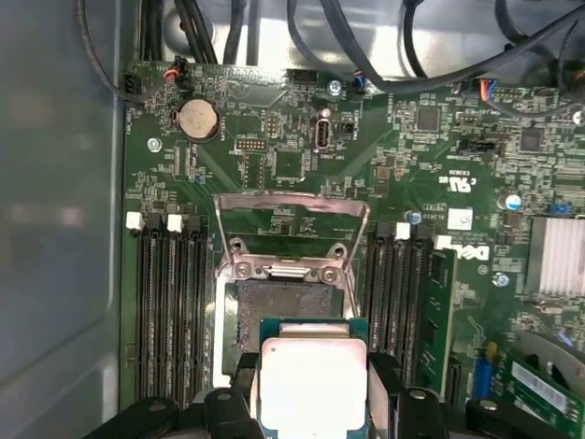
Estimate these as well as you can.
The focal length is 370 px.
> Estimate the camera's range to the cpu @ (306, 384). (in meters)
0.147 m
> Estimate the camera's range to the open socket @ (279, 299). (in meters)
0.202 m
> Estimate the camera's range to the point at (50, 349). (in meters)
0.147 m
